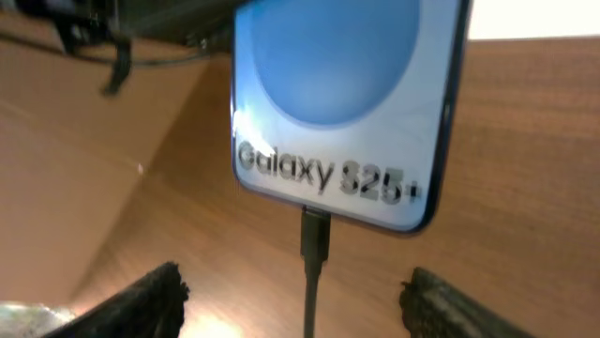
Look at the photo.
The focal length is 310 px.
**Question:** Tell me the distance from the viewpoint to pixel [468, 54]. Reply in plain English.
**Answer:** About 47.4 cm from the camera.

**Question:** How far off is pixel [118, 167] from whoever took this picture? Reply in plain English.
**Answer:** Close to 80.8 cm.

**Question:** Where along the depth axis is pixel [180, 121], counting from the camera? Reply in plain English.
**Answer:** 86.4 cm from the camera.

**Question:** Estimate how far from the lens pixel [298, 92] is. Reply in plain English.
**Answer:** Roughly 9.6 cm from the viewpoint.

